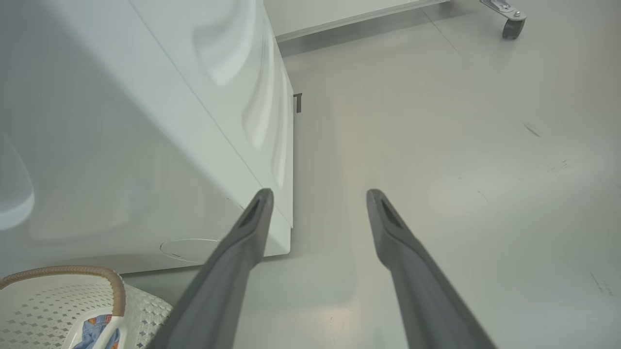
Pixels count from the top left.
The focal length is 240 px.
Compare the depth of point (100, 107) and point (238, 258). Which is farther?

point (100, 107)

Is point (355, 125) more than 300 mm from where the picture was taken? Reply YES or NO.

YES.

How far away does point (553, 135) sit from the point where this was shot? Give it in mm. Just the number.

402

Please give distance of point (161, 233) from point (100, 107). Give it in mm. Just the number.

161

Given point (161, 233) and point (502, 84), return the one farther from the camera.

point (502, 84)

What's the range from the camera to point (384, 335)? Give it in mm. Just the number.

289

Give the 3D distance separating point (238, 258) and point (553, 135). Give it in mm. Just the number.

572

